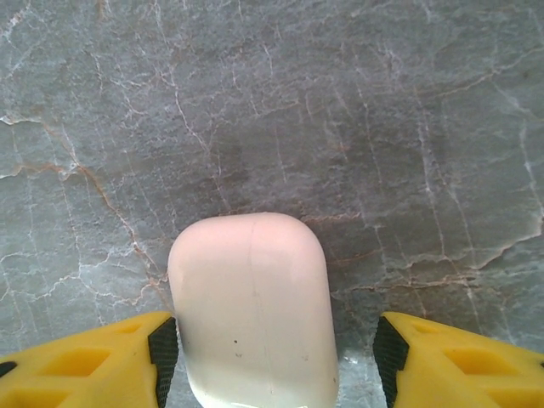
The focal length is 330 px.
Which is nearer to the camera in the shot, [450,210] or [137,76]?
[450,210]

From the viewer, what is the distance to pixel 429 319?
8.9 centimetres

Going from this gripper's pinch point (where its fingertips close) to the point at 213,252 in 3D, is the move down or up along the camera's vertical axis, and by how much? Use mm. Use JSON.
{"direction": "up", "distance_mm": 22}

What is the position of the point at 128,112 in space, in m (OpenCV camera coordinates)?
(-0.047, -0.029, 0.107)

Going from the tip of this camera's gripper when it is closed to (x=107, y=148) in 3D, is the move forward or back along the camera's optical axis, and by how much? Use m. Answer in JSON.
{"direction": "forward", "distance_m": 0.018}

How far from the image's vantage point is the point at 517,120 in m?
0.075

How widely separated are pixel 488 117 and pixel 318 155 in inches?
1.62

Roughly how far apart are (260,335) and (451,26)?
0.088 meters

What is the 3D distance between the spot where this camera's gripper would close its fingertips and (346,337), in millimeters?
21

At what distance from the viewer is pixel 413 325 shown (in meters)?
0.079

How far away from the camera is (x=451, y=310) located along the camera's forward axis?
8.7 centimetres

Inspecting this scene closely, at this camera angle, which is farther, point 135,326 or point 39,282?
point 39,282

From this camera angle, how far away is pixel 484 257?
0.082 meters

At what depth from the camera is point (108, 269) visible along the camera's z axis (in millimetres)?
120

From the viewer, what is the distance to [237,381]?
0.091 meters

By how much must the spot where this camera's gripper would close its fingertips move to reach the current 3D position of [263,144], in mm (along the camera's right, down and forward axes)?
(-4, -51, 1)

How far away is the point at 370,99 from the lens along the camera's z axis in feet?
0.276

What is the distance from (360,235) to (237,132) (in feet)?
0.149

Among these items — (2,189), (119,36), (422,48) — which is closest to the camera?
(422,48)

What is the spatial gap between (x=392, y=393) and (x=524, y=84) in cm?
7.9

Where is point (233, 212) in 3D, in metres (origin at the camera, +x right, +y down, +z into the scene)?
(-0.013, 0.004, 0.101)

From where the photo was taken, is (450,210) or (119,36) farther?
(119,36)

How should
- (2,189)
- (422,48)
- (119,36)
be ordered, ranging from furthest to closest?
(2,189) → (119,36) → (422,48)

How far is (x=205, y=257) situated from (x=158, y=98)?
0.170ft

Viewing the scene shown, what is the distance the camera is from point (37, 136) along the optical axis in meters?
0.120

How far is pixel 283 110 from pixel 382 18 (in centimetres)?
3.3

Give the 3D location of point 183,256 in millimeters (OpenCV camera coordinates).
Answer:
(-25, 15, 91)
